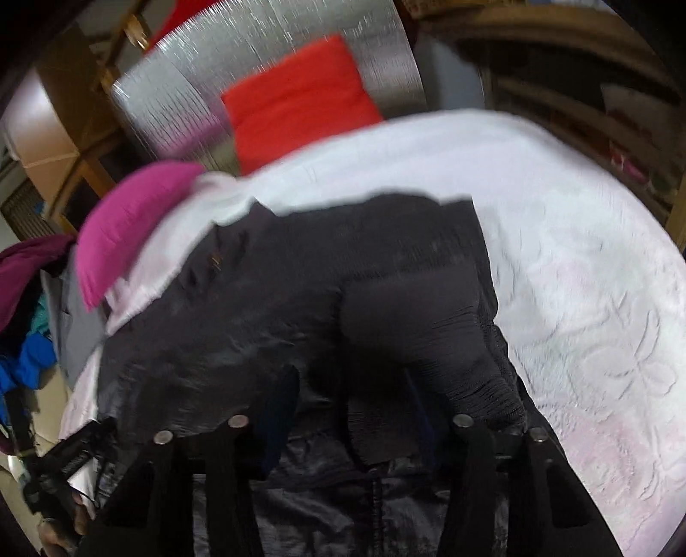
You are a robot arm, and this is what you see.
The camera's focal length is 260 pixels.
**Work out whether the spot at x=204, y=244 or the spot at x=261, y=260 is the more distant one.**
the spot at x=204, y=244

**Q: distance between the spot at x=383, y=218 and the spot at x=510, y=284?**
12cm

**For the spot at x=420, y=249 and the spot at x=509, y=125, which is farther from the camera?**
the spot at x=509, y=125

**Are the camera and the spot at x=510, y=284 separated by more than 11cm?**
yes

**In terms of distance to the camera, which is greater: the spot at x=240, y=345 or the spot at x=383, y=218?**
the spot at x=383, y=218

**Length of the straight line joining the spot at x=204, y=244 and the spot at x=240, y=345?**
25cm

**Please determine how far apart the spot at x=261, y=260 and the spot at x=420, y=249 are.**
17cm

